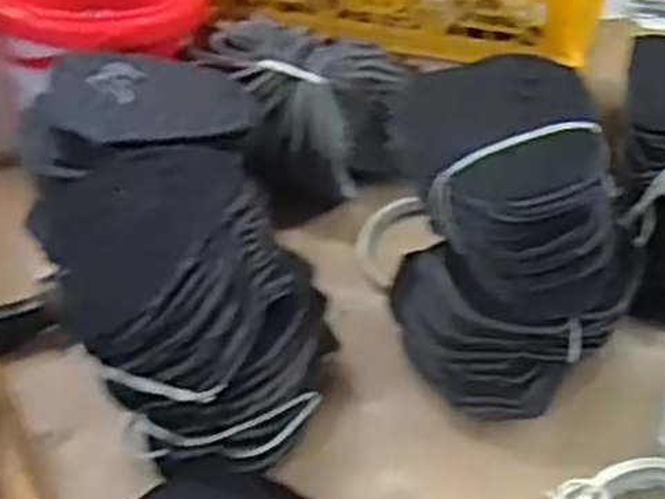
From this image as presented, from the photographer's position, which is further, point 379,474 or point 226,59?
point 226,59

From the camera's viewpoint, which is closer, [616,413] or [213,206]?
[213,206]

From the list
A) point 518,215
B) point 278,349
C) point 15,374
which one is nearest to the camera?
point 518,215

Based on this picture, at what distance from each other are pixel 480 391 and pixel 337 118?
0.199 m

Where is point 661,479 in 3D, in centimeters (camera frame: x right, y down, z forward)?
(16.1, 11.3, 43.5)

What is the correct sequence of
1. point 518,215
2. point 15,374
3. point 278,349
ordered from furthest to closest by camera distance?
point 15,374 > point 278,349 > point 518,215

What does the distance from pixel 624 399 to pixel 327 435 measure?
0.164 metres

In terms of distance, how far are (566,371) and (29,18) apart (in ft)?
1.216

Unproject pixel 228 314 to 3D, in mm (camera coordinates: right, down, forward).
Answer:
(-45, 29, 433)

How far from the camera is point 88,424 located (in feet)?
1.794

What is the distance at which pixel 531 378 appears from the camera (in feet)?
1.564

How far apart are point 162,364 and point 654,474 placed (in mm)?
237

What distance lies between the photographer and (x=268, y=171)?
0.580 metres

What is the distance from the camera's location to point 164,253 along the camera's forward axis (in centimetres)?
42.0

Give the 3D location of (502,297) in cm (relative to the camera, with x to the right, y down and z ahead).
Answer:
(8.6, 2.4, 46.9)

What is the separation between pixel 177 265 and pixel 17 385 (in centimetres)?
20.0

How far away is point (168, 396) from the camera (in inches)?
16.87

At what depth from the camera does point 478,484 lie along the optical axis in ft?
1.530

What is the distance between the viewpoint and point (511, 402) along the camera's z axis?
1.560ft

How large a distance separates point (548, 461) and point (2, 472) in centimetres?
27.3

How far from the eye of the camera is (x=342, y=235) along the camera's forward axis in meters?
0.596

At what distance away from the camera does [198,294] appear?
0.419 m

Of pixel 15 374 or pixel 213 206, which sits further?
pixel 15 374
